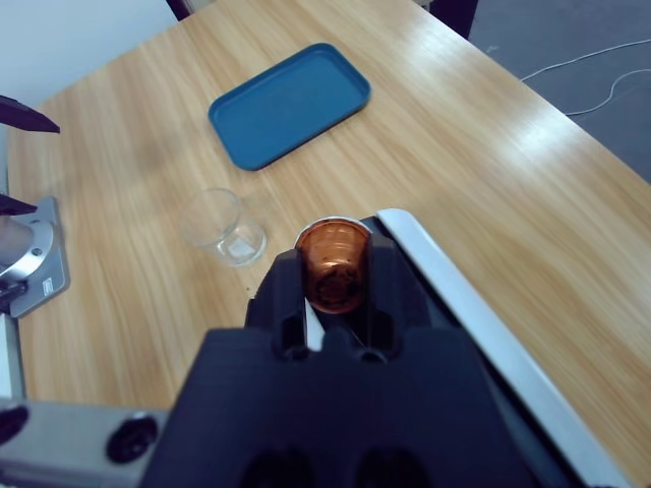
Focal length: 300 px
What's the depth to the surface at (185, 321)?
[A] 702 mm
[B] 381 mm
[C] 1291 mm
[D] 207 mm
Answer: B
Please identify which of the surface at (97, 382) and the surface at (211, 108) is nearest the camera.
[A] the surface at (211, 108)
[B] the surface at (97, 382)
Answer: B
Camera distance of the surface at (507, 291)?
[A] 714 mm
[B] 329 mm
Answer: B
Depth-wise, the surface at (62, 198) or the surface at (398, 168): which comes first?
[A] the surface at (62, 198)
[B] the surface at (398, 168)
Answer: B
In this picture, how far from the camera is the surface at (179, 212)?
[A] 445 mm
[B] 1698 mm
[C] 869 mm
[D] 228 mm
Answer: A
